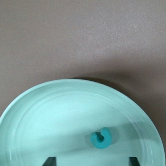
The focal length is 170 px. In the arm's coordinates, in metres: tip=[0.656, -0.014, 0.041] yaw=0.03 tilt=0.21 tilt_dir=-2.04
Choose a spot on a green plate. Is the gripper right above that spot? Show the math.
Green plate: pixel (18, 124)
Where the gripper would land: (97, 145)
Offset right in the picture ≈ -0.093 m
Offset up in the picture ≈ 0.024 m
Picture right, in the arm's axes = (cos(yaw), sin(yaw)) = (cos(0.03), sin(0.03)) = (1.000, 0.030)
Picture up, in the arm's axes = (-sin(yaw), cos(yaw)) = (-0.030, 1.000)
Move = offset right * picture right + offset up * picture up = -0.093 * (1.000, 0.030) + 0.024 * (-0.030, 1.000) = (-0.094, 0.021) m
Target = tip + move = (0.656, -0.014) + (-0.094, 0.021) = (0.562, 0.007) m
Length of the move = sqrt((-0.094)^2 + 0.021^2) = 0.096 m
Lined up (within 0.02 m)? 0.096 >= 0.02, so no
